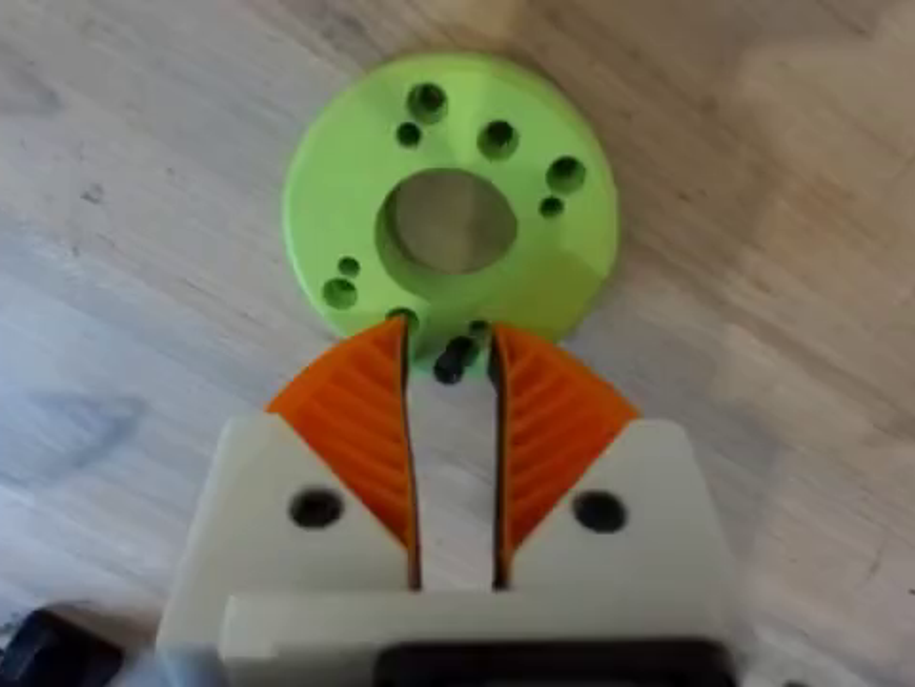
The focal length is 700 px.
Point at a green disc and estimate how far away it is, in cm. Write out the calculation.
Position in the image: (458, 113)
Edges: (286, 232), (611, 175)
Apparent span = sqrt((611 - 286)^2 + (232 - 175)^2) = 330 px
Physical span ≈ 8.6 cm
Distance = focal length * physical span / apparent span = 700 * 8.6 / 330 = 18.2 cm
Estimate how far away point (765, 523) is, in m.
0.245
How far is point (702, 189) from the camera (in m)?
0.192
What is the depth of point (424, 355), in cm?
21.2
